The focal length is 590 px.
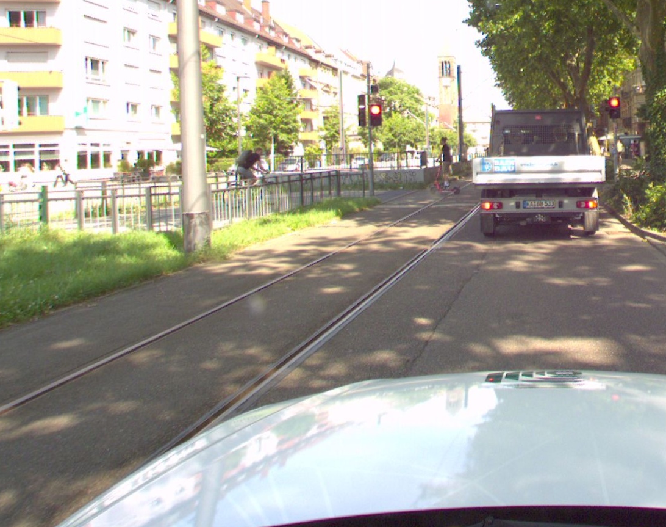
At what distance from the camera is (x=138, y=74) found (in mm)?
52530

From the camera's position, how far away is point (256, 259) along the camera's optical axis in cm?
955

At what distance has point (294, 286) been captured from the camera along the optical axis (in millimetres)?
7469

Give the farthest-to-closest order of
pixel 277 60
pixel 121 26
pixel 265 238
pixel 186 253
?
pixel 277 60
pixel 121 26
pixel 265 238
pixel 186 253

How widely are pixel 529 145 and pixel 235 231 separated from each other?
18.5ft

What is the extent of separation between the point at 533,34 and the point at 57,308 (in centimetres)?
1779

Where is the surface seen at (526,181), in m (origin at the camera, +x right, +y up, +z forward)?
(2.94, 1.18, 8.78)

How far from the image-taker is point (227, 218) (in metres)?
12.6

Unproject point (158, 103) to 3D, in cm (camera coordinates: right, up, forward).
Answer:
(-1387, 1354, 5521)

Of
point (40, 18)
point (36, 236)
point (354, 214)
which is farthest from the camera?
point (40, 18)

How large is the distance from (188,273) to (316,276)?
75.6 inches

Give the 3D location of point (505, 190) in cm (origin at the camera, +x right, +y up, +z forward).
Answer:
(282, 113, 960)

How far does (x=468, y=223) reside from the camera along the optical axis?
11993 millimetres

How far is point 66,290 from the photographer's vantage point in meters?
7.64

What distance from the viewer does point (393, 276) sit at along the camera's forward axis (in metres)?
7.60

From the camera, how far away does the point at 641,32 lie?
12.5m

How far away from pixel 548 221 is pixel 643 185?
333cm

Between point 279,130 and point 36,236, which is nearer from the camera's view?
point 36,236

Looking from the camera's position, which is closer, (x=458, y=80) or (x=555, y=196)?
(x=555, y=196)

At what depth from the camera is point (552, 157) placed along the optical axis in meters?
10.3

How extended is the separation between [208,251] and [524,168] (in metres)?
4.77

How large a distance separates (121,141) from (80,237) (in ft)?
139

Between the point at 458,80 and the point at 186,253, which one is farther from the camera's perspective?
the point at 458,80
